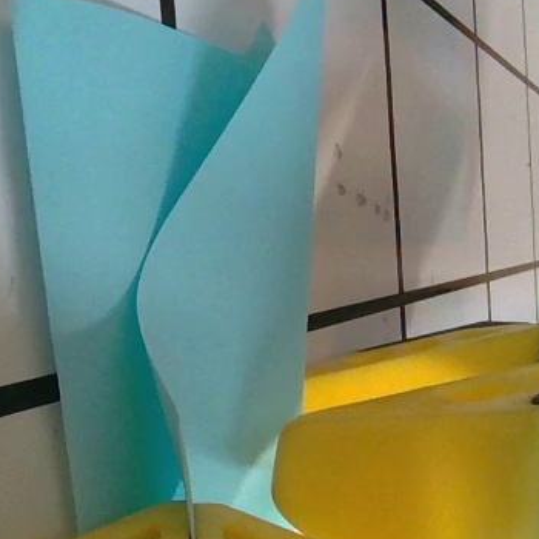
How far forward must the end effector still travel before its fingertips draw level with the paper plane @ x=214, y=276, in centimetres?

2.6 centimetres

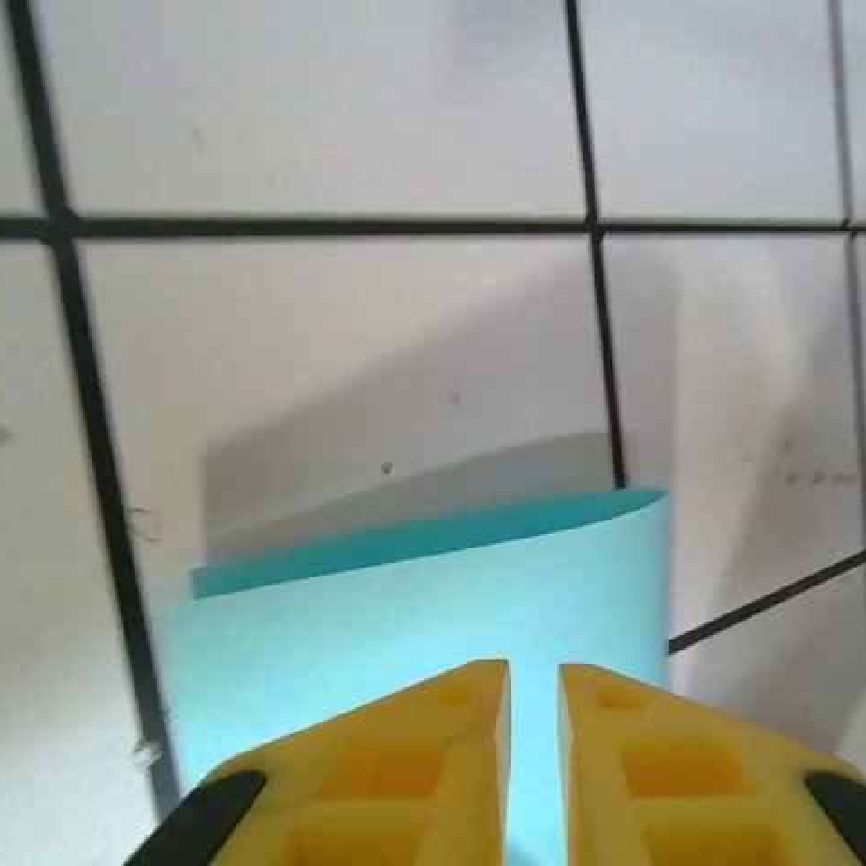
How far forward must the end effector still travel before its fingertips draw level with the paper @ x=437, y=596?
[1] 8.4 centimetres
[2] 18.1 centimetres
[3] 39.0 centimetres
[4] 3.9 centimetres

[4] 3.9 centimetres

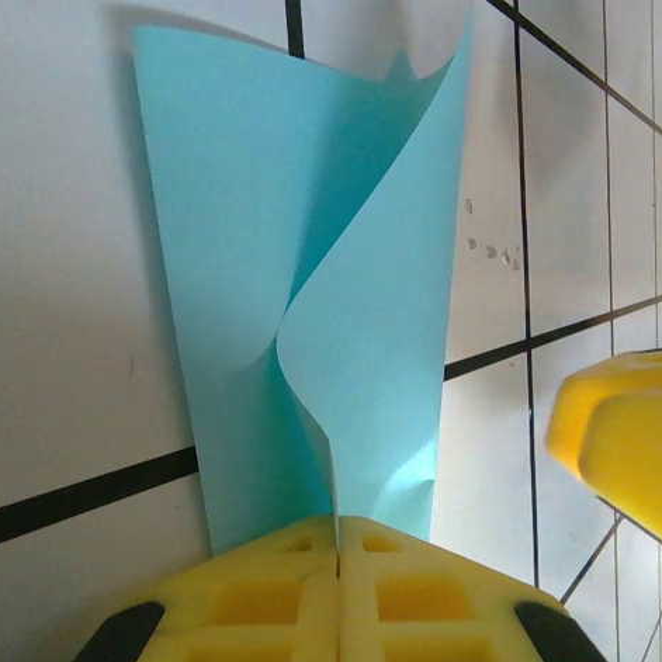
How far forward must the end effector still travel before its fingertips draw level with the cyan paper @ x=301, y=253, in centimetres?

2.2 centimetres

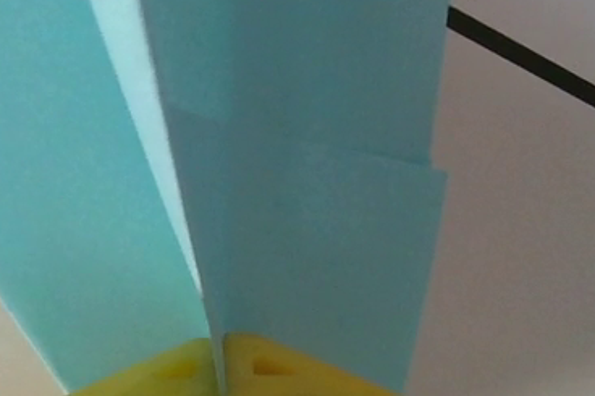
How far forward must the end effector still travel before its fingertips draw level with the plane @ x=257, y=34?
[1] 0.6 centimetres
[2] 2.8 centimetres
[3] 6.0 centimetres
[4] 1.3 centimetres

[2] 2.8 centimetres

